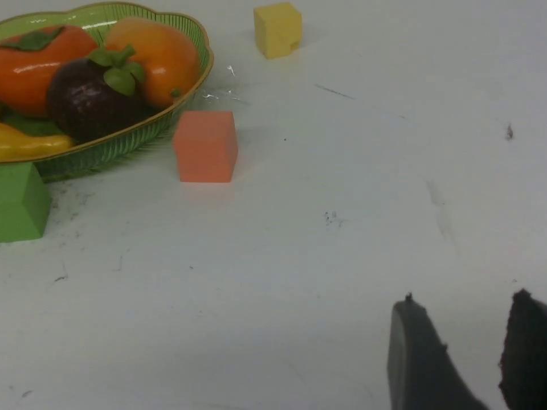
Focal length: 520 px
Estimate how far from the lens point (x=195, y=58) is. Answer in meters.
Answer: Roughly 0.418 m from the viewpoint.
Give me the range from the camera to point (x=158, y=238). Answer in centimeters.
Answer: I'd say 33.2 cm.
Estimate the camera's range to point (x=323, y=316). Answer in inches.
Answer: Its depth is about 11.2 in.
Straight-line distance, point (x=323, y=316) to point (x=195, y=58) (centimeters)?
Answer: Looks like 24.2 cm.
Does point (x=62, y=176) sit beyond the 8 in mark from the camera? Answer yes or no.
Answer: yes
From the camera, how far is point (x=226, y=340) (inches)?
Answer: Around 10.8 in.
